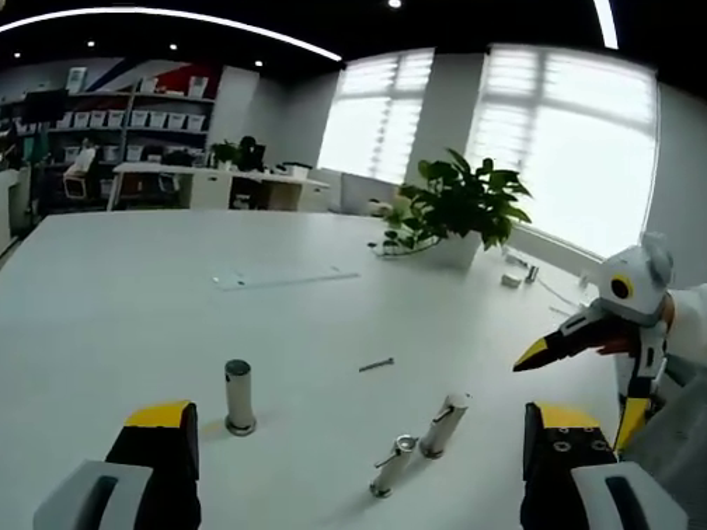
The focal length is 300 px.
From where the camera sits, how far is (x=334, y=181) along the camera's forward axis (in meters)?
3.98

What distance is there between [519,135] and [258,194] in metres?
3.30

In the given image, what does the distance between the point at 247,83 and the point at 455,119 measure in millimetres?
4036

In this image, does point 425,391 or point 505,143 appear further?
point 505,143

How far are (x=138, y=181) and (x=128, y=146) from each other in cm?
68.1

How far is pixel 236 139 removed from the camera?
15.634ft

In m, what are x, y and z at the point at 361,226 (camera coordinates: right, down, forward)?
(0.031, -0.155, 1.183)

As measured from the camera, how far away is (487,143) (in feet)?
7.95

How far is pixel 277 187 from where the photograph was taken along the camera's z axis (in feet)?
11.60

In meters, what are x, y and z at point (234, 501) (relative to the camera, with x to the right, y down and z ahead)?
(-0.080, 0.157, 0.139)

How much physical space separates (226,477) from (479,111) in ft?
10.18

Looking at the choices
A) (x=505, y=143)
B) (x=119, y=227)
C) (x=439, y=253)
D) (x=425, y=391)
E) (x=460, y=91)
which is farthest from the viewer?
(x=460, y=91)

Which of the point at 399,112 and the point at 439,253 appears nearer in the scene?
the point at 439,253

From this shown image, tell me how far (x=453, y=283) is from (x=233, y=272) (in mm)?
520

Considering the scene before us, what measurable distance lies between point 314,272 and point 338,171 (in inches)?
143.95

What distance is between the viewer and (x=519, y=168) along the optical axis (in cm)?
221.9

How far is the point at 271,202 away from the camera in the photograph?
3.62 meters

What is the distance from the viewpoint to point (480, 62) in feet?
7.52

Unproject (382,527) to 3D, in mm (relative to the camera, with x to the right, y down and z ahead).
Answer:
(19, 179, 142)

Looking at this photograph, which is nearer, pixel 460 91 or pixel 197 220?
pixel 197 220

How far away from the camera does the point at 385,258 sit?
2.609 feet

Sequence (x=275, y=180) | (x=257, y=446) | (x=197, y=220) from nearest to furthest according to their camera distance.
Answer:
(x=257, y=446) → (x=197, y=220) → (x=275, y=180)

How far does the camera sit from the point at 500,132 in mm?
2316
